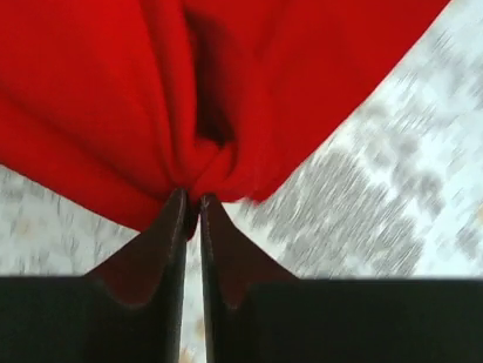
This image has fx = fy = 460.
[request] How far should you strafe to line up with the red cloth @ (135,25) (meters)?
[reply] 0.032 m left
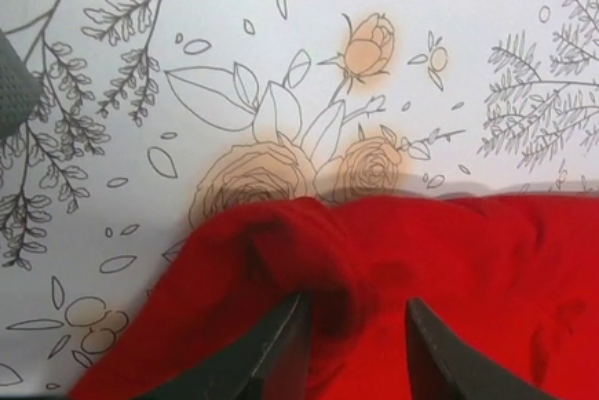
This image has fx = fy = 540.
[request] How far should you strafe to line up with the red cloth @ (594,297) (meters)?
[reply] 0.142 m right
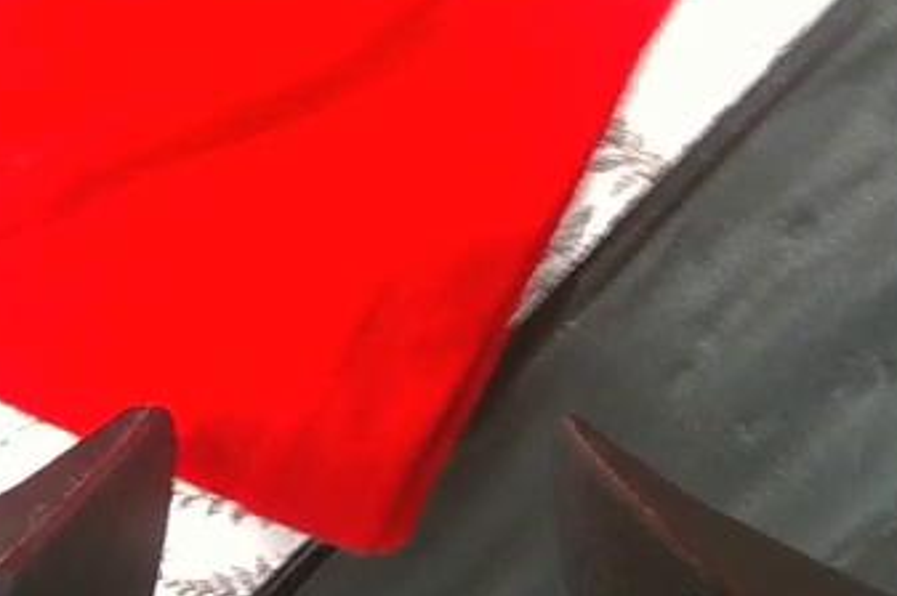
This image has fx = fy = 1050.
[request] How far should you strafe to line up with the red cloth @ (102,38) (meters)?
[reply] 0.037 m left
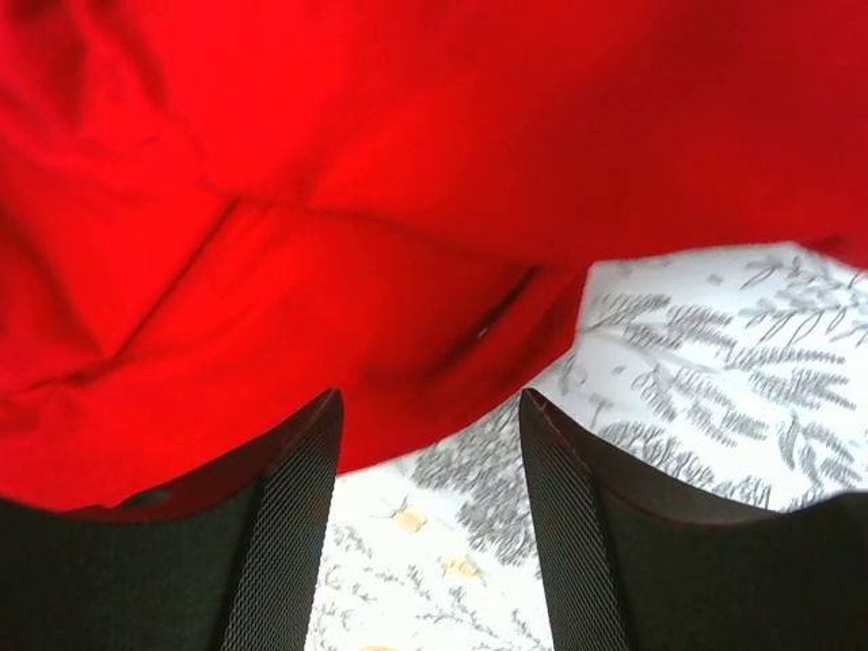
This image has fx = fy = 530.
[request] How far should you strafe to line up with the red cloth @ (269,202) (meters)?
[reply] 0.047 m left
